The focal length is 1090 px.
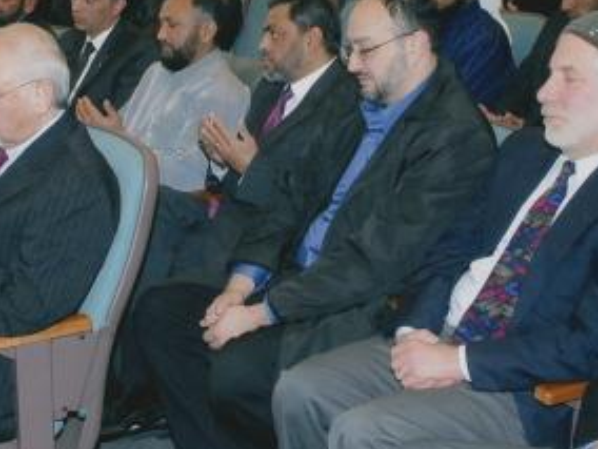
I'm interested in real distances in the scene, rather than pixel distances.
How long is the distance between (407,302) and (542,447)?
0.49 m

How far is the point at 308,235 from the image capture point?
108 inches

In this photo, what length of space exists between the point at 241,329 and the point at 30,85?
74 cm

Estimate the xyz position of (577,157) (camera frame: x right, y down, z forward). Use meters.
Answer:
(0.54, -0.13, 2.19)

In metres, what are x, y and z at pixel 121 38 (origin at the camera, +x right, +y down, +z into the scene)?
(-0.64, -0.67, 3.89)

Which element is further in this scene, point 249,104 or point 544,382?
point 249,104

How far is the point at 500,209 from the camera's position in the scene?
92.9 inches

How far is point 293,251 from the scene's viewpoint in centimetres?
277

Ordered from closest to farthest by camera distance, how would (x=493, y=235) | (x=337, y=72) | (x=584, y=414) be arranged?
(x=584, y=414) → (x=493, y=235) → (x=337, y=72)

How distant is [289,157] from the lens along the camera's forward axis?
9.33 ft

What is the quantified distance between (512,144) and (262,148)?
2.48 ft

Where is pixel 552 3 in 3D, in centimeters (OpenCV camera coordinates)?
(120, -105, 531)

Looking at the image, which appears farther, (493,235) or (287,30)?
(287,30)

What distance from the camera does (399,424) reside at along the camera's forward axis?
6.88ft

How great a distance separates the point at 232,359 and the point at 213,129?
75 centimetres

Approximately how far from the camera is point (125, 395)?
9.95 feet

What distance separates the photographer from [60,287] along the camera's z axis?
219 centimetres

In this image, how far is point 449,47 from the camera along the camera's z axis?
399 centimetres

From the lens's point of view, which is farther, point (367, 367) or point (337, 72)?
point (337, 72)

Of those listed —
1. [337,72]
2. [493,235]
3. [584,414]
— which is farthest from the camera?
[337,72]

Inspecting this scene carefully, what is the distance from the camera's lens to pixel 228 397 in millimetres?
2516

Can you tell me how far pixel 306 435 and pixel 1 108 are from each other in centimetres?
95

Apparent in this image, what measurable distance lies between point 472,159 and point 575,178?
320 mm
